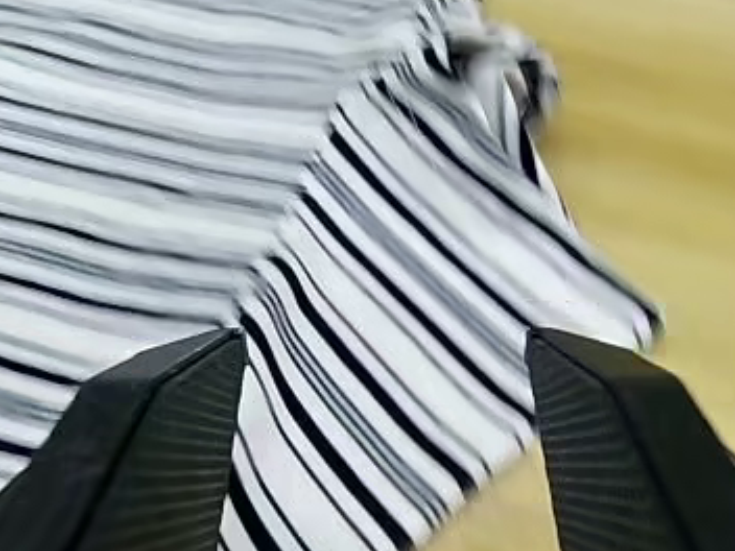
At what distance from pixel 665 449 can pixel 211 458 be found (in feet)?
0.195

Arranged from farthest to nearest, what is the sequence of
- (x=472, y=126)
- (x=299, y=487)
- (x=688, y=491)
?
(x=472, y=126)
(x=299, y=487)
(x=688, y=491)

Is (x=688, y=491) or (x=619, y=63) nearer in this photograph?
(x=688, y=491)

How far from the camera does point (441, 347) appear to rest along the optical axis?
14.3 cm

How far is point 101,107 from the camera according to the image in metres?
0.186

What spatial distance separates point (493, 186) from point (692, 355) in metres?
0.062

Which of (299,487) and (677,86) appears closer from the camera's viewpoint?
(299,487)

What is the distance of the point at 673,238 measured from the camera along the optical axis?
155mm

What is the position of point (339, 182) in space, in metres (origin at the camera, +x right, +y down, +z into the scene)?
(-0.007, -0.024, 0.167)

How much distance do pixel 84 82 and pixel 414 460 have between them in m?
0.145

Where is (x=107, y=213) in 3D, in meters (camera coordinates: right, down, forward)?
(-0.066, -0.016, 0.167)

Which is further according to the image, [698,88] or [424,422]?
[698,88]

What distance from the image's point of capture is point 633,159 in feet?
0.552

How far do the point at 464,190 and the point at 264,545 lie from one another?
0.313 ft

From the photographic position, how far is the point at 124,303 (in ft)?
0.504

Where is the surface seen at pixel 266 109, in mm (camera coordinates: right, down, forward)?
(-28, -46, 182)

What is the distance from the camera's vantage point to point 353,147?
0.564 ft

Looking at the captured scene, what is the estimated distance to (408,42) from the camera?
190 millimetres

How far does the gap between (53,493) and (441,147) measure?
0.131m

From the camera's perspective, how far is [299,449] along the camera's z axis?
0.133 meters

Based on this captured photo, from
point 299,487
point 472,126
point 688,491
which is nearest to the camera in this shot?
point 688,491

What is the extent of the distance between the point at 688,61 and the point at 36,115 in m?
0.189

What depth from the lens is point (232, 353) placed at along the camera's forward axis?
0.321ft
